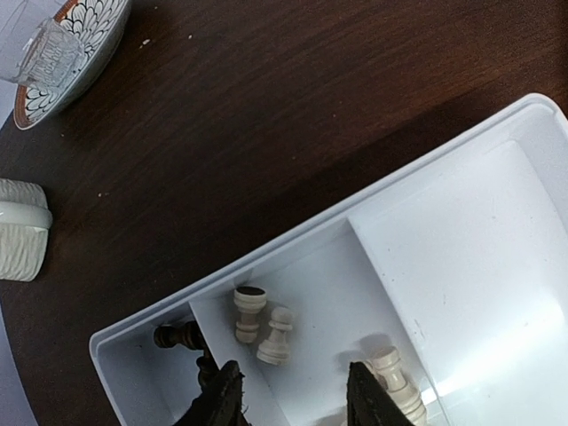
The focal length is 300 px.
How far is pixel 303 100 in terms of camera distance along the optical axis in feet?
0.530

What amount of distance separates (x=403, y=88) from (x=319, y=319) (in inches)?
5.16

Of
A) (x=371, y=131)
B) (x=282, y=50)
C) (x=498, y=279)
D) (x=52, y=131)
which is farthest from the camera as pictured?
(x=52, y=131)

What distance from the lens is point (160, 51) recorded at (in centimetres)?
20.5

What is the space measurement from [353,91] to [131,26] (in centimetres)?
24.3

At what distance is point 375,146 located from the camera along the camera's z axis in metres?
0.147

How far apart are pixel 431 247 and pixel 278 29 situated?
167 millimetres

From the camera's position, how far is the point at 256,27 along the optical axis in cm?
18.0

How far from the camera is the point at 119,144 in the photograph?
202mm

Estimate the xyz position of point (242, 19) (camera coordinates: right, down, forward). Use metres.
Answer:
(-0.037, -0.150, 0.184)

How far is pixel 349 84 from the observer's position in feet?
0.509

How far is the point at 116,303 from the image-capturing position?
18.4 centimetres

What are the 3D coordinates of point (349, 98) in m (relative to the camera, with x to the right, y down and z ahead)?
(0.032, -0.068, 0.154)

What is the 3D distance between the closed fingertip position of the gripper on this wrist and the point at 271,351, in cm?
4.3

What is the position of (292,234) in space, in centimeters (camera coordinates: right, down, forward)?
(0.0, 0.5, 11.2)

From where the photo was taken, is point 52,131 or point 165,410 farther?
point 52,131

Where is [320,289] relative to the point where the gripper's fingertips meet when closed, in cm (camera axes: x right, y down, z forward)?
(1.3, -2.0, 5.0)

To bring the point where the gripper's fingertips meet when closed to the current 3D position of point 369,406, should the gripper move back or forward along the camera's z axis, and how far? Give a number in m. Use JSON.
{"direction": "back", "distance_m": 0.029}

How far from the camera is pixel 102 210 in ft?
0.652

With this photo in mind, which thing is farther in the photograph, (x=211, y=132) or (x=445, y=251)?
(x=211, y=132)

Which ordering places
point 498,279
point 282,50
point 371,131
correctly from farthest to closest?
point 282,50 > point 371,131 > point 498,279

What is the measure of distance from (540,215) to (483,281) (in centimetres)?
4.7

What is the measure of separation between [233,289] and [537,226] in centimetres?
15.8

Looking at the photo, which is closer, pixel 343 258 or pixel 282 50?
pixel 343 258

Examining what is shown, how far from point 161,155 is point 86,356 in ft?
0.582

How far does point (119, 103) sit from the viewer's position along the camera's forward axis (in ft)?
0.689

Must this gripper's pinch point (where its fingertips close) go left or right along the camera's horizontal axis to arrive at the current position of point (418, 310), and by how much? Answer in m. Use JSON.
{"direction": "right", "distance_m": 0.059}
